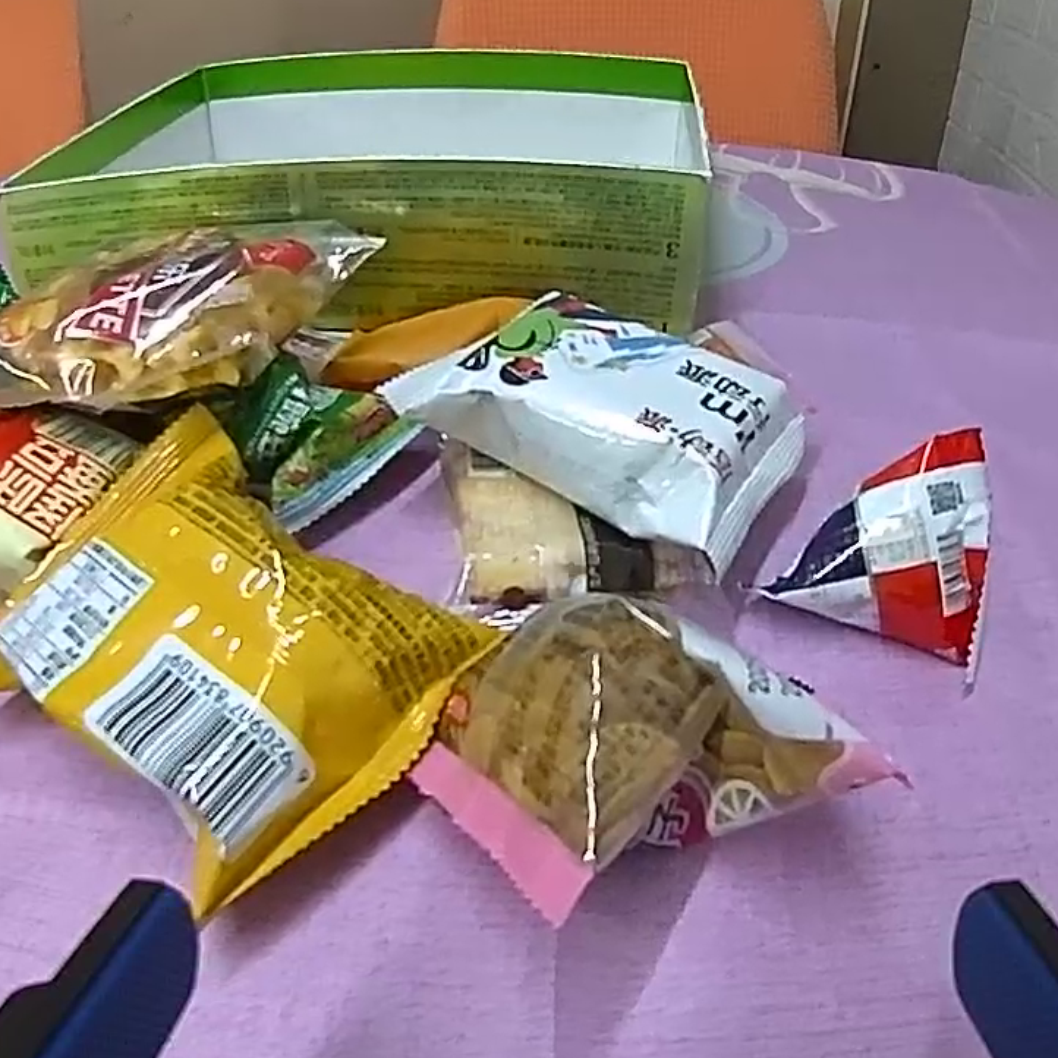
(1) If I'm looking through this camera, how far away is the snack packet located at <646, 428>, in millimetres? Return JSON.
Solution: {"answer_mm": 206}
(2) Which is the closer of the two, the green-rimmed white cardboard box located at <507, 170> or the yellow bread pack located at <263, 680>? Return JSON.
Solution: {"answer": "yellow bread pack"}
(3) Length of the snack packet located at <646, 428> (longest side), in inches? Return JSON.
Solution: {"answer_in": 3.3}
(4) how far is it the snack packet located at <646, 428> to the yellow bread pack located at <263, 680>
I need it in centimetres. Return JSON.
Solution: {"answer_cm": 10.4}
